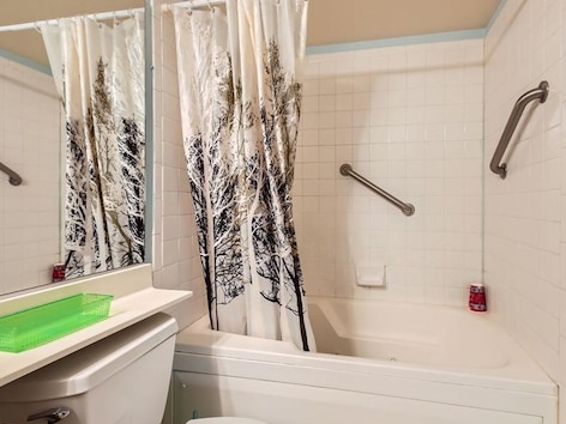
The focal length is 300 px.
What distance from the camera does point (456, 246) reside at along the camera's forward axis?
164 cm

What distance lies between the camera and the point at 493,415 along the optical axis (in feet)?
2.87

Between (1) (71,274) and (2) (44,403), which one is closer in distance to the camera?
(2) (44,403)

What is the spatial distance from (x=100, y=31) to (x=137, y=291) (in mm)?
913

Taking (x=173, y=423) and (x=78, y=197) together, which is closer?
(x=78, y=197)

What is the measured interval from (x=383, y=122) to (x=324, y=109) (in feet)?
1.26

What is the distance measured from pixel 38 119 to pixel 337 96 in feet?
4.84

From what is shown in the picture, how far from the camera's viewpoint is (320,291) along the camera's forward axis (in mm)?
1909

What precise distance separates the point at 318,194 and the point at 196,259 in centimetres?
84

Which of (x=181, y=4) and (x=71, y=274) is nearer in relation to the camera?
(x=71, y=274)

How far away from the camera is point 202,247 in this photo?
4.33 feet

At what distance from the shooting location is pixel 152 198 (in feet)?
4.21

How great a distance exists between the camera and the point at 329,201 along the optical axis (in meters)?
1.90

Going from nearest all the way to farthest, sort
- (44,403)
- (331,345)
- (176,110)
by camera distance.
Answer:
(44,403) < (176,110) < (331,345)

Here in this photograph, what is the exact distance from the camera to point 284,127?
121 cm

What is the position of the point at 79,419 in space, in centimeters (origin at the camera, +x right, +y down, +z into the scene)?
(-45, 47, 74)

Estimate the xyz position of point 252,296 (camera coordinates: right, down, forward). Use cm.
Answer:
(-12, 35, 128)

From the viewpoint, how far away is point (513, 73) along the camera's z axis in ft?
3.97

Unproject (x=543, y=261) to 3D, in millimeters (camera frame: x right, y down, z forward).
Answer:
(911, 174, 944)

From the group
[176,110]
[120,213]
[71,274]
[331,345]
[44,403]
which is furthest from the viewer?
[331,345]

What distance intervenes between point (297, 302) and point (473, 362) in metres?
0.91

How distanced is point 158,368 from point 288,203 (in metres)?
0.70

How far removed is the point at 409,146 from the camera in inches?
67.7
